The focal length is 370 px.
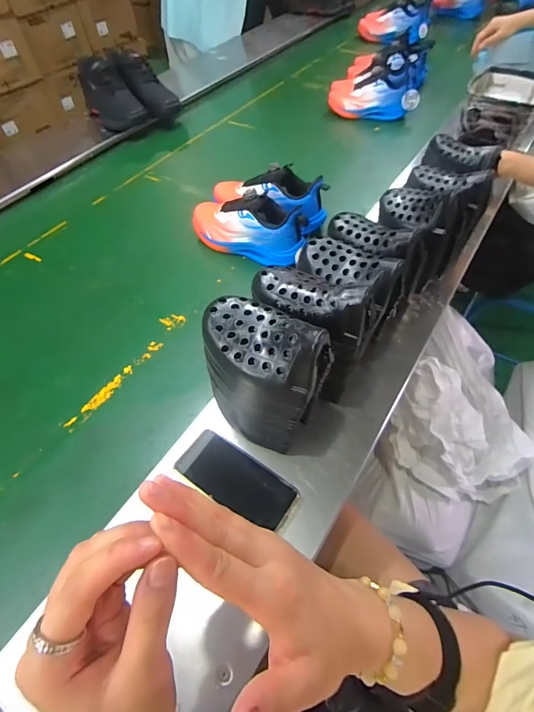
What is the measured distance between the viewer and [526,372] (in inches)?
42.78

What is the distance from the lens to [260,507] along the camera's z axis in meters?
0.46

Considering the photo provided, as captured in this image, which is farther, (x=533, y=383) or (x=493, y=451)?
(x=533, y=383)

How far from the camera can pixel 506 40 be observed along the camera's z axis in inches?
41.94

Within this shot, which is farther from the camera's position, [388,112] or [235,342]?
[388,112]

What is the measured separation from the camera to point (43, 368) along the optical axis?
0.64m

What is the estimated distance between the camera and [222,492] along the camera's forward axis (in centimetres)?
46.7

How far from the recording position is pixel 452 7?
1.87 meters

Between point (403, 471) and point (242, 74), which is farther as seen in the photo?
point (242, 74)

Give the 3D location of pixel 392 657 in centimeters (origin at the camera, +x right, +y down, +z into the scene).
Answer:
(8.0, 19.2, 23.3)

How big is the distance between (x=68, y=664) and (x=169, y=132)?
144.2cm

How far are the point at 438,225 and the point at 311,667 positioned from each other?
22.98 inches

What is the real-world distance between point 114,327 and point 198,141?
73.7 cm

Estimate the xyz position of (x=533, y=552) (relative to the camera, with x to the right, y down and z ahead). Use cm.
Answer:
(59.8, 44.2, 82.0)

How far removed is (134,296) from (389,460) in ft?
2.15

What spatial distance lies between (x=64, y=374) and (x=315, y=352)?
0.49 m

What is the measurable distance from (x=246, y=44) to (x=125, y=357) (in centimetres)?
180.1

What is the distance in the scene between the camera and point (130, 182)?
1.00 m

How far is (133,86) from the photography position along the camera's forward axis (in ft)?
3.76

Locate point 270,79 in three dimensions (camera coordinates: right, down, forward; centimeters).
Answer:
(1.8, -134.9, 177.9)

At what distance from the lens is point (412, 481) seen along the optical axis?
79.3cm

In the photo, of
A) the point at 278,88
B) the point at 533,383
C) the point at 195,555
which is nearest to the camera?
the point at 195,555

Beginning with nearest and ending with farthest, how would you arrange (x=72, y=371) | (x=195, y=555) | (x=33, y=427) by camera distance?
(x=195, y=555), (x=33, y=427), (x=72, y=371)
